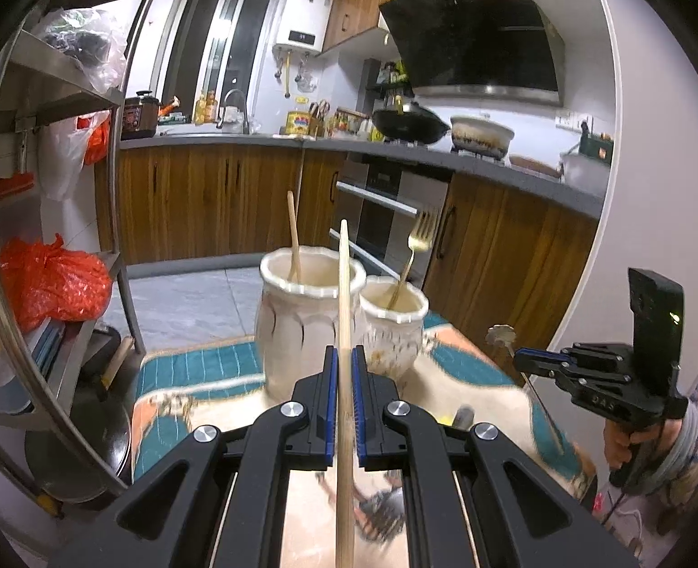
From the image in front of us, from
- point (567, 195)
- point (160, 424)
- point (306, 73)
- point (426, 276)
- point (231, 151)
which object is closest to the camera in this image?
point (160, 424)

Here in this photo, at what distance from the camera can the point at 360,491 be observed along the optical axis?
0.573ft

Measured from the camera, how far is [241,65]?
149.0 cm

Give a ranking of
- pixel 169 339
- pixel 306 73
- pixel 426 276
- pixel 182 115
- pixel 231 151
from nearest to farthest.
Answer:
pixel 426 276
pixel 169 339
pixel 231 151
pixel 182 115
pixel 306 73

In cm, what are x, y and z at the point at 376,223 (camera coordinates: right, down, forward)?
(9.8, -21.3, 97.4)

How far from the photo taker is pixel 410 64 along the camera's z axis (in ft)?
3.754

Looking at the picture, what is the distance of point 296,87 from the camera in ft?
5.444

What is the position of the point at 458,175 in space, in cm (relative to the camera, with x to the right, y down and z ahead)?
(28.5, -28.4, 65.0)

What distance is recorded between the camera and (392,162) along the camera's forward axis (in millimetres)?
863

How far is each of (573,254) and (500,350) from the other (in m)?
0.291

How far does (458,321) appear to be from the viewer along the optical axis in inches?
27.75

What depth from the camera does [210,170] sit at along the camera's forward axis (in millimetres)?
1240

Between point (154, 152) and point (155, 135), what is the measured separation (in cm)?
29.0

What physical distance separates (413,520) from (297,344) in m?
0.162

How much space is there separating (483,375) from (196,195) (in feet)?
4.840

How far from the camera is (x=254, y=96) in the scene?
5.221ft

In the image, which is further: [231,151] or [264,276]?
[231,151]

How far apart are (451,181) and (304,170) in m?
1.021

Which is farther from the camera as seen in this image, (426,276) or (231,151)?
(231,151)

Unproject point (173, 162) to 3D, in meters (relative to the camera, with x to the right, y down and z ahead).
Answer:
(-0.887, -0.619, 1.111)

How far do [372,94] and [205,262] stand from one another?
1.577m

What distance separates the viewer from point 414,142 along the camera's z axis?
1.107m

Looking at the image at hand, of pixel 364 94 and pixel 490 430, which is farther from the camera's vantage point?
pixel 364 94
